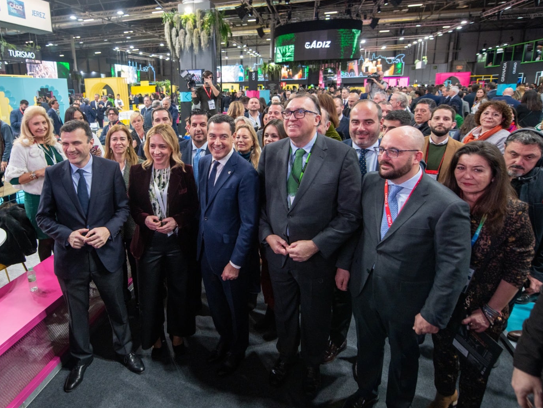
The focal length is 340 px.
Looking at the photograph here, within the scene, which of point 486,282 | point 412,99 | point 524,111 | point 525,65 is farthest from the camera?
point 525,65

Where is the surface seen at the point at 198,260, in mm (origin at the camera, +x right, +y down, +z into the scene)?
(-515, 394, 2382)

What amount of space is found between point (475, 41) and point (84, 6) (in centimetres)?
2493

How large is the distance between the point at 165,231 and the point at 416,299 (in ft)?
5.10

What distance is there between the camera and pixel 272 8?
626 inches

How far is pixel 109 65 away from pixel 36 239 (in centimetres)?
3251

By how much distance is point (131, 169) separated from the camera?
7.94 feet

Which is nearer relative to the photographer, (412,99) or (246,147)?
(246,147)

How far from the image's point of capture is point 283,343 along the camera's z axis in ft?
7.57

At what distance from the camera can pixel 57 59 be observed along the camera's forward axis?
2934 cm

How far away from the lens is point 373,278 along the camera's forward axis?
1839mm

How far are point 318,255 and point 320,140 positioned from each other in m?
0.68

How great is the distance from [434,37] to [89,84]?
21.2m

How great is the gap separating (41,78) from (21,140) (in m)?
9.72

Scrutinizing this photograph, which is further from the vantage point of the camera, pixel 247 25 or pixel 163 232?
pixel 247 25

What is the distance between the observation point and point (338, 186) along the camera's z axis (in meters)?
1.97

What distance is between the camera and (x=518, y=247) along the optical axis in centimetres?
173

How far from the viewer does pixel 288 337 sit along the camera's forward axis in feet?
7.47

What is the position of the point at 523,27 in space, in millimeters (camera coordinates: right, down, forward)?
(16544, -11567, 23058)

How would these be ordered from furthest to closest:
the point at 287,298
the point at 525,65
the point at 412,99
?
the point at 525,65 > the point at 412,99 > the point at 287,298

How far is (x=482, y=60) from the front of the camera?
2322 centimetres

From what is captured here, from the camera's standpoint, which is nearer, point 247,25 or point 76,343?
point 76,343

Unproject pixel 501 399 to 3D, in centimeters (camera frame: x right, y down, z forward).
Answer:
(150, 128, 229)
